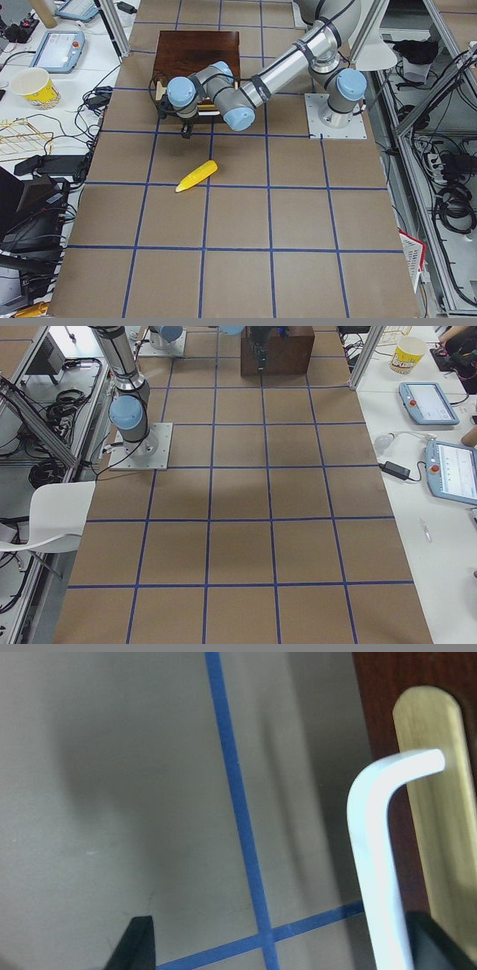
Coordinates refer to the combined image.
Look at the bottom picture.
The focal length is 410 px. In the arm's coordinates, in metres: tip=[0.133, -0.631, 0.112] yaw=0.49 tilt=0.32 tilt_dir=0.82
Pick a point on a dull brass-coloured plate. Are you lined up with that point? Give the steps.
Dull brass-coloured plate: at (442, 829)
Going straight down, the gripper lands at: (212, 863)
Error right in the image ≈ 0.055 m
Error up in the image ≈ 0.037 m
Image right, in the arm's axes = (cos(yaw), sin(yaw)) = (cos(0.49), sin(0.49)) = (0.882, 0.471)
Image up, in the arm's axes = (-sin(yaw), cos(yaw)) = (-0.471, 0.882)
Move = error right × image right + error up × image up = 0.055 × (0.882, 0.471) + 0.037 × (-0.471, 0.882) = (0.031, 0.059) m
New position = tip + move = (0.133, -0.631) + (0.031, 0.059) = (0.164, -0.572) m
Distance to move = √(0.031² + 0.059²) = 0.067 m
Lined up (within 0.02 m)? 0.067 ≥ 0.02, so no
